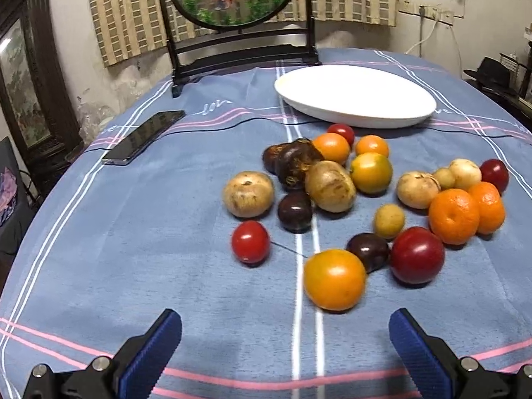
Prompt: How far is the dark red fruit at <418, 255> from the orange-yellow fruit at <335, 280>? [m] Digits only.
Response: 0.057

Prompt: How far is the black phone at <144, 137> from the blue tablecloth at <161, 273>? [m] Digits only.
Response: 0.269

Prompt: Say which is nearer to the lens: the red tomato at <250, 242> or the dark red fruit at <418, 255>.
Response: dark red fruit

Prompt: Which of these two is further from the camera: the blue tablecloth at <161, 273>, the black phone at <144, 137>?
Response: black phone

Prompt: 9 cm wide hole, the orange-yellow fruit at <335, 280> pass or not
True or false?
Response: True.

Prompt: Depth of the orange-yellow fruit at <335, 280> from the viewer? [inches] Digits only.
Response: 5.5

